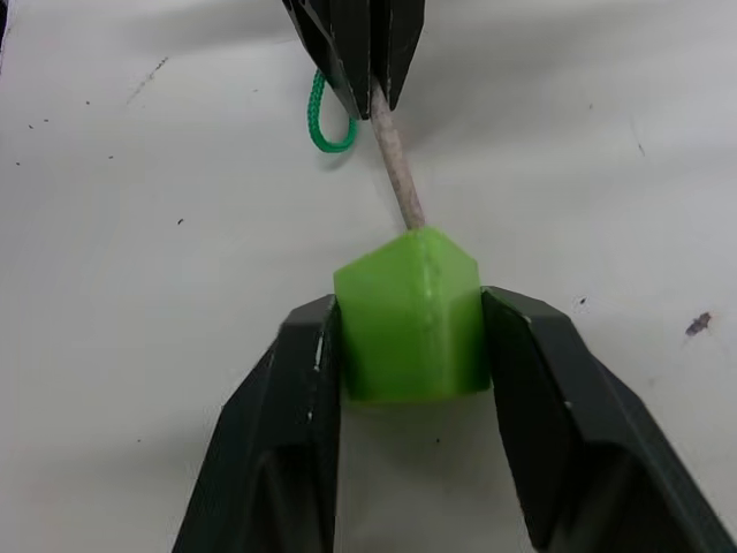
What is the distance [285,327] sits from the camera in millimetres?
77

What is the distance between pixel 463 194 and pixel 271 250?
0.156 ft

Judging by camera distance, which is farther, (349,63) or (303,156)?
(303,156)

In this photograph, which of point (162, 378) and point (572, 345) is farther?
point (162, 378)

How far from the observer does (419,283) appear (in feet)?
0.260

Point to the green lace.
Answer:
(326, 121)

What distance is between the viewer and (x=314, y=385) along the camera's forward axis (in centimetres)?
6.4

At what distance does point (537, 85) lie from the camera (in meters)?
0.118

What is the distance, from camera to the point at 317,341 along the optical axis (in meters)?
0.072

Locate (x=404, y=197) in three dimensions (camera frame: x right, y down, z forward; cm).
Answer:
(0.8, -1.7, 9.9)

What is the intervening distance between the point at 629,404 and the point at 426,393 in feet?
0.098

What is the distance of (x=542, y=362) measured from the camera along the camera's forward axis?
0.065 metres

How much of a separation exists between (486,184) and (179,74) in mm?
91

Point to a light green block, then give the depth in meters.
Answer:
[408, 316], 0.079 meters

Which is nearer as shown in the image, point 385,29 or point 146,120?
point 385,29

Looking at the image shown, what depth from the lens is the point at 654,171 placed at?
0.110 metres

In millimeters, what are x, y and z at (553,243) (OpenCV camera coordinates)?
(43, -7, 103)

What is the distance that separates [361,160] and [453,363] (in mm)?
58

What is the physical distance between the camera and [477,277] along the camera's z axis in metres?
0.095
